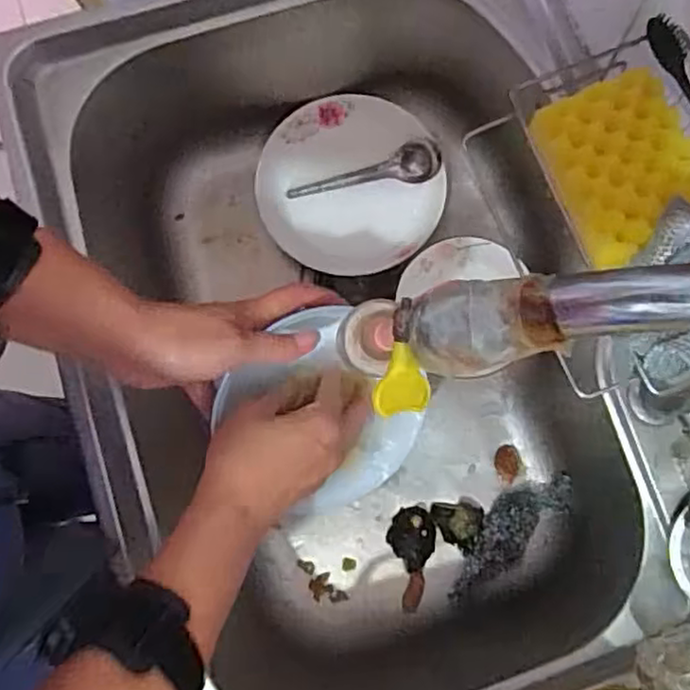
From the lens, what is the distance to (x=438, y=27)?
0.559 m

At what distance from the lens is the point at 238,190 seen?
0.676m

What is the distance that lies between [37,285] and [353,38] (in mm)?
359

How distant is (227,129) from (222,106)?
0.021 meters

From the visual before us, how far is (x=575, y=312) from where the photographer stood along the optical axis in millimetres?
172

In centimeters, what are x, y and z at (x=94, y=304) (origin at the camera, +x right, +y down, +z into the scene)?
(-13.6, -2.3, 38.8)

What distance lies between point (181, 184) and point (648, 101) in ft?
1.563

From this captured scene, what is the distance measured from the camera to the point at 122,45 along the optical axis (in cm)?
52.8

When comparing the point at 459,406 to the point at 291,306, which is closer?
the point at 291,306

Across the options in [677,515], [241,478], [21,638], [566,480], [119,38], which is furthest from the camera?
[566,480]

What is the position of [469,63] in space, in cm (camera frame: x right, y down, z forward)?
(11.2, -25.4, 58.3)

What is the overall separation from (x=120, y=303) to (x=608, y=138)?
0.907 ft

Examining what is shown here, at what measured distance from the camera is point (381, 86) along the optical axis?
63.9 centimetres

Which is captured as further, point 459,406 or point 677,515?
point 459,406

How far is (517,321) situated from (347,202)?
1.640 ft

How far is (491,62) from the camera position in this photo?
0.571 m

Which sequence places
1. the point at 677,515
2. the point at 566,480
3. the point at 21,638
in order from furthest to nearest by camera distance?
the point at 566,480 > the point at 677,515 > the point at 21,638

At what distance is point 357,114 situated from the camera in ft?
2.157

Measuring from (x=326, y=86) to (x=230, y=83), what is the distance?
9.0 centimetres

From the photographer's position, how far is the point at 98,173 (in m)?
0.665

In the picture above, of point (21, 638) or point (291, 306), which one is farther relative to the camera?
point (291, 306)

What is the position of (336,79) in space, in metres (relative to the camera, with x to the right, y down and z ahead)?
(-0.007, -0.256, 0.638)

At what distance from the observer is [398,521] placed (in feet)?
2.039
